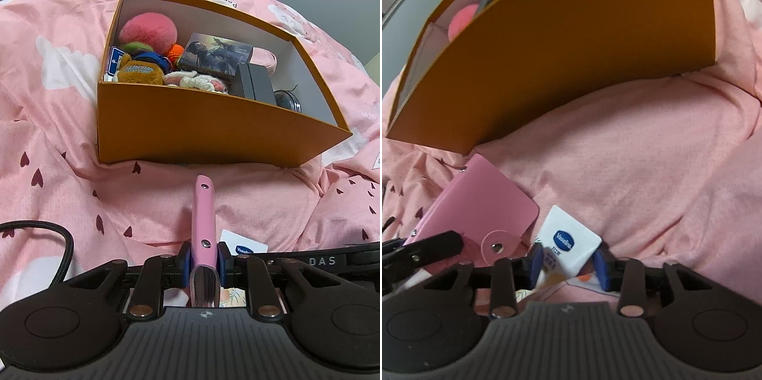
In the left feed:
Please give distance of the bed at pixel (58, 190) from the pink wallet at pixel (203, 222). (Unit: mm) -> 104mm.
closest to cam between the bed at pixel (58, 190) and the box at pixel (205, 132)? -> The bed.
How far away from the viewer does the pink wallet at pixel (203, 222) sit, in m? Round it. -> 0.15m.
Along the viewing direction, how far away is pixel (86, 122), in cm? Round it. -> 22cm.
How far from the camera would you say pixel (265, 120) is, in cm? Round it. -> 19cm.
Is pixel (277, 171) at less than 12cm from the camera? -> No.
